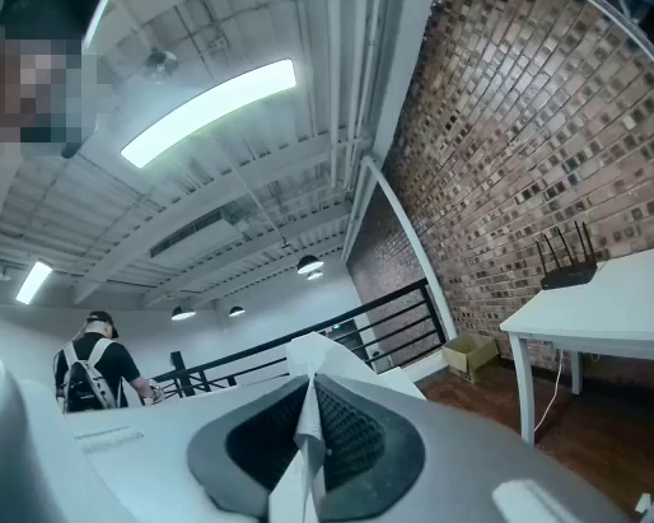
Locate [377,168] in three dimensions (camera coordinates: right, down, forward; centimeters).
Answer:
(54.4, -101.1, 199.0)

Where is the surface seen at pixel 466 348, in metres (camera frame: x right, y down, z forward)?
(1.299, 0.762, 1.457)

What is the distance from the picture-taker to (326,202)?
138.67 inches

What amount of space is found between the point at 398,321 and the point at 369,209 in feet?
6.797

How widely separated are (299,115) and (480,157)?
1610 mm

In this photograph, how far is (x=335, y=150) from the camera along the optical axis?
1835mm

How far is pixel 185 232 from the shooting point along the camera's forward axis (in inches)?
86.14

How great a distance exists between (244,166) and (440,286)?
8.079ft

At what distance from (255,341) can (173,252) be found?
12.353 feet

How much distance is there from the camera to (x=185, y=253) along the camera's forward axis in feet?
7.935

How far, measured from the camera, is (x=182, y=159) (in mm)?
1501

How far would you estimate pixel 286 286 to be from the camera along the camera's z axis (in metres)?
5.524

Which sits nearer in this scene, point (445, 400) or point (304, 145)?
point (445, 400)

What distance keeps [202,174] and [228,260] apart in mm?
2048

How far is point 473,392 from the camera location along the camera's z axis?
96.5 cm

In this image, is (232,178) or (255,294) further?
(255,294)

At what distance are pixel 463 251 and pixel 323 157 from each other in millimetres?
1656

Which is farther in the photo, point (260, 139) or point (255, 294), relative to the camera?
point (255, 294)

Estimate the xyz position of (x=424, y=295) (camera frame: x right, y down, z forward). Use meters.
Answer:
(1.015, 0.340, 1.870)

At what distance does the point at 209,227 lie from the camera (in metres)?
2.206

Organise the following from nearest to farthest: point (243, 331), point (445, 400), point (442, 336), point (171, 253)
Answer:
point (445, 400), point (442, 336), point (171, 253), point (243, 331)

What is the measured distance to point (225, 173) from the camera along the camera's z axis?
6.360 ft

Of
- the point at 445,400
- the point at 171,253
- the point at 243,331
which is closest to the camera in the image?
the point at 445,400
